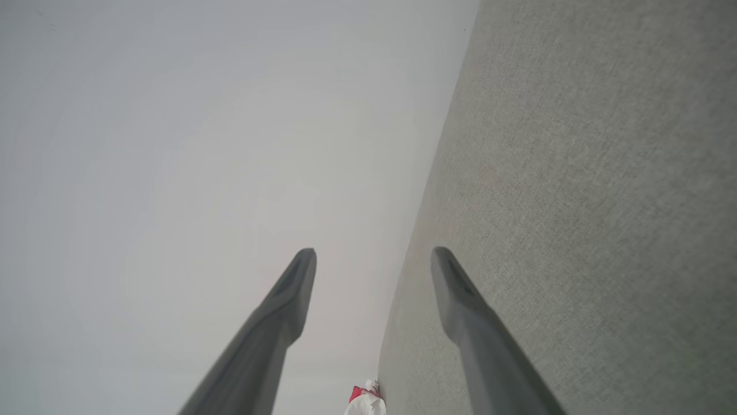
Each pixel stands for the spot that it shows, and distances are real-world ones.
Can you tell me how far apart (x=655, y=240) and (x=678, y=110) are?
0.174 feet

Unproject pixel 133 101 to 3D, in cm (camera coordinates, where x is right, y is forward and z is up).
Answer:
(-39.6, 46.4, 17.8)

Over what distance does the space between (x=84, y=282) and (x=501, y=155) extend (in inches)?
34.35

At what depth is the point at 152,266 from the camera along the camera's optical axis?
2.032ft

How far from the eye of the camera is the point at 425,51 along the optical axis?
49.0cm

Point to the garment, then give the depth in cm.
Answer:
(364, 401), 53.3 cm

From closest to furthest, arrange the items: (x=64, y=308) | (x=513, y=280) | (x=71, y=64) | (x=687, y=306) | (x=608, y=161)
(x=687, y=306), (x=608, y=161), (x=513, y=280), (x=71, y=64), (x=64, y=308)

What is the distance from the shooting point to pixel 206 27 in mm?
437

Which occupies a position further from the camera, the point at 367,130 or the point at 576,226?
the point at 367,130

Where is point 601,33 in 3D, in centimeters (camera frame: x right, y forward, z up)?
(12.0, 14.1, 8.9)

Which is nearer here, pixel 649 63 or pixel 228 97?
pixel 649 63

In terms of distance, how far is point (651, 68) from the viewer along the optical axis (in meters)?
0.117

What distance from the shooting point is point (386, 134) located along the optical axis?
1.821ft

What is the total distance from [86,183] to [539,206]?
0.726m

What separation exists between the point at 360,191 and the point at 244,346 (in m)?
0.543

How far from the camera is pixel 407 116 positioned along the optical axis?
542 millimetres

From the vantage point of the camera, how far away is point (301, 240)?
0.644 metres

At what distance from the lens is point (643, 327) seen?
0.116 m
